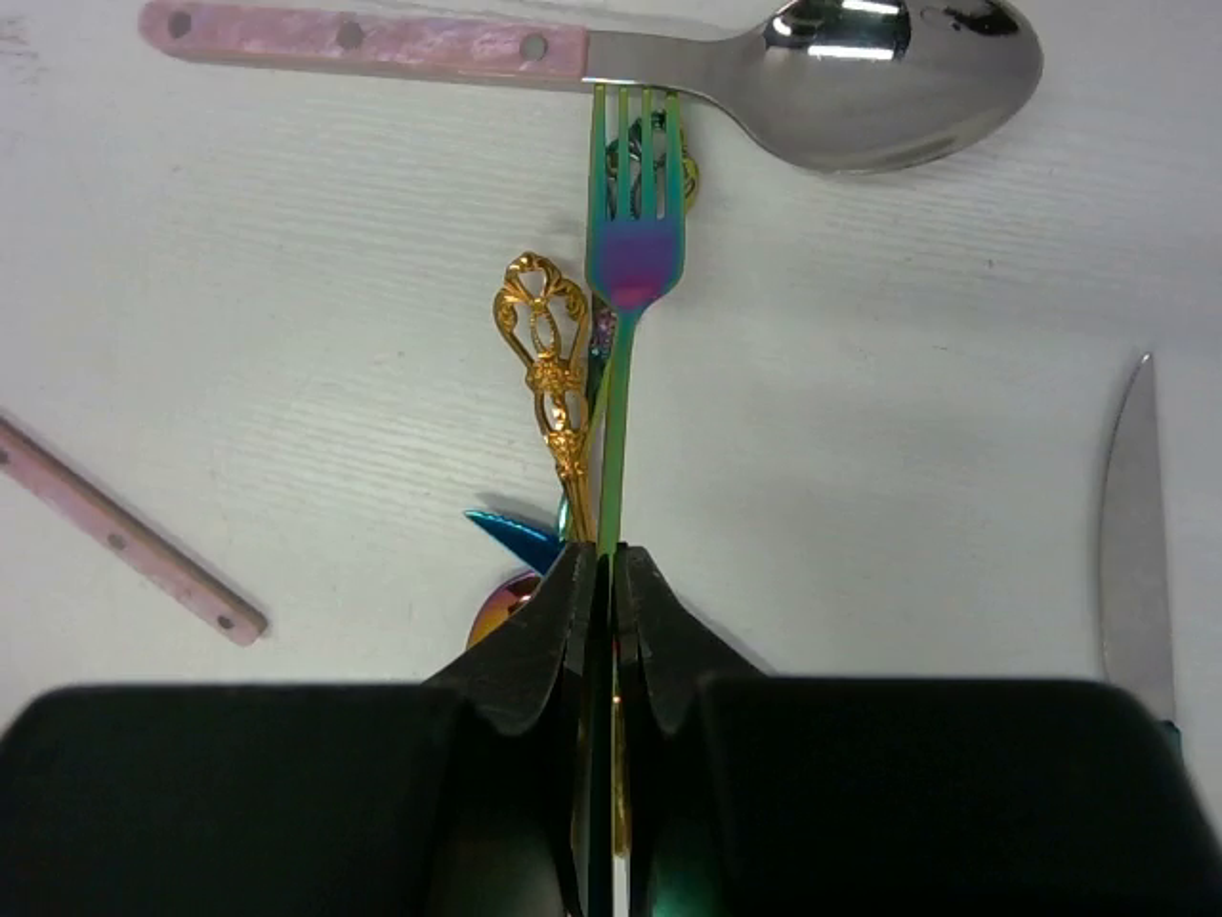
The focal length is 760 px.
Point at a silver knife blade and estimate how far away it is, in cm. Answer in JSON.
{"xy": [1137, 518], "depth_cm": 20.9}
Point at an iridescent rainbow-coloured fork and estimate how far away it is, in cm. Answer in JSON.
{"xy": [631, 268], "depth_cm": 16.3}
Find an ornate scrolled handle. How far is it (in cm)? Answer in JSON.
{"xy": [550, 383], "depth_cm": 20.9}
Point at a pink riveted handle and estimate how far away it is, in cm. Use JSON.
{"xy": [575, 46], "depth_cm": 18.2}
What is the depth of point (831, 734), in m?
0.032
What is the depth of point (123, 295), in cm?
22.8
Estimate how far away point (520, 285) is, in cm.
20.0
